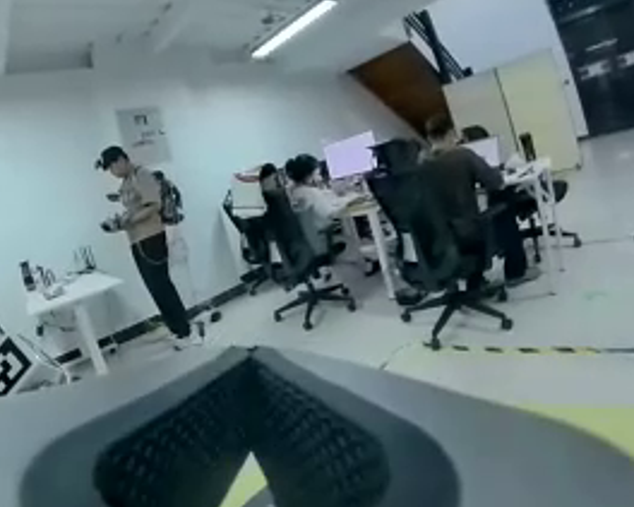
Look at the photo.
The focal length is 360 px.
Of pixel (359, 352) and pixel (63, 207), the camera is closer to pixel (359, 352).
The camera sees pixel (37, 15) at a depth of 6.4 ft.
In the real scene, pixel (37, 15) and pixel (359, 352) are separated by 11.4 ft, point to point.
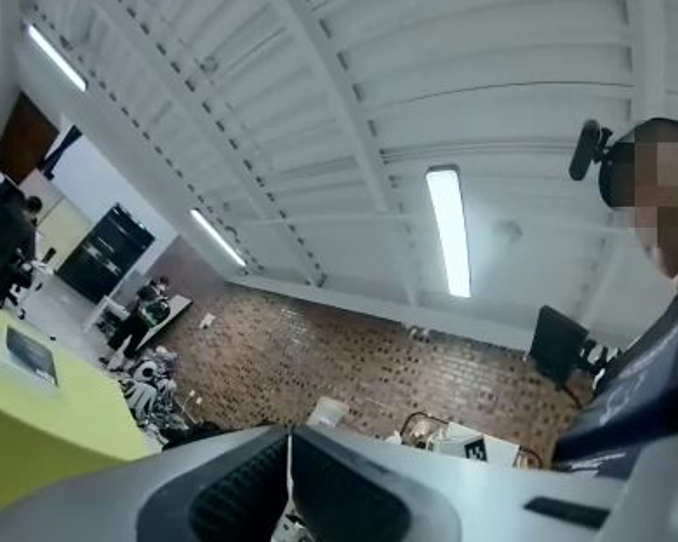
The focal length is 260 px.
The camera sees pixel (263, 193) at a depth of 9.7 ft.
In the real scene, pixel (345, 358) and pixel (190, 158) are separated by 10.7 ft, point to point.
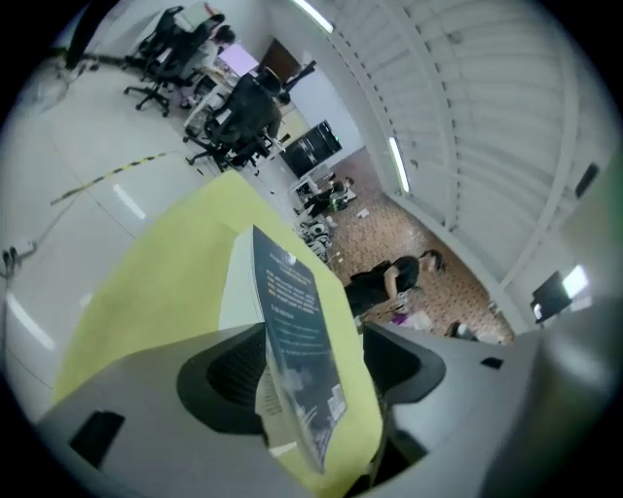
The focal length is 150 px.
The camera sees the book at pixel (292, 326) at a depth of 0.5 ft.
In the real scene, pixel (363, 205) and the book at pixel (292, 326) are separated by 15.3 ft, point to point.
